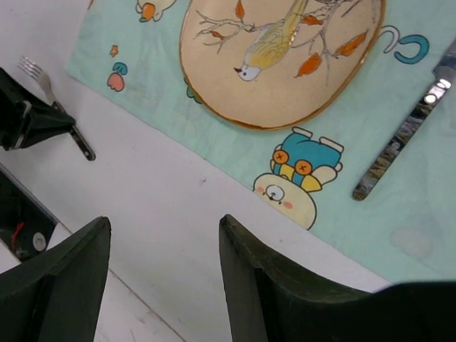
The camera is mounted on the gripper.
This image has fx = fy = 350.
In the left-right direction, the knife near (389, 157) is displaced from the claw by 196 mm to the right.
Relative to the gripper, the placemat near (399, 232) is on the right.
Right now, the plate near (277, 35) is 281 mm from the gripper tips.
